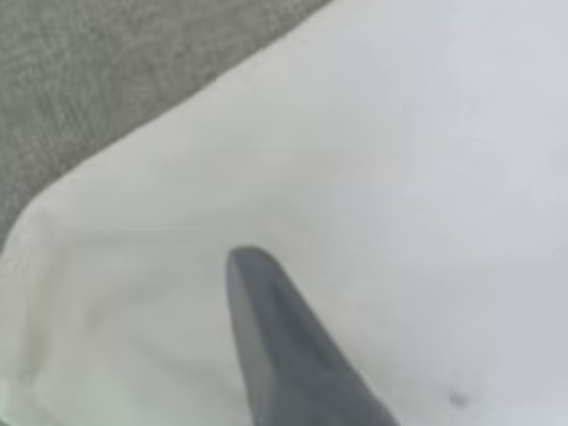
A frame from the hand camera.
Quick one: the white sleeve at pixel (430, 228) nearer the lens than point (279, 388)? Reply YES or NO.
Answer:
NO
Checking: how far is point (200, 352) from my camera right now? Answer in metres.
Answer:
0.123 m
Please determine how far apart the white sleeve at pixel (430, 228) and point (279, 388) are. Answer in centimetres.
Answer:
5.5 cm
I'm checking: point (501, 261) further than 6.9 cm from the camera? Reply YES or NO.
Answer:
YES
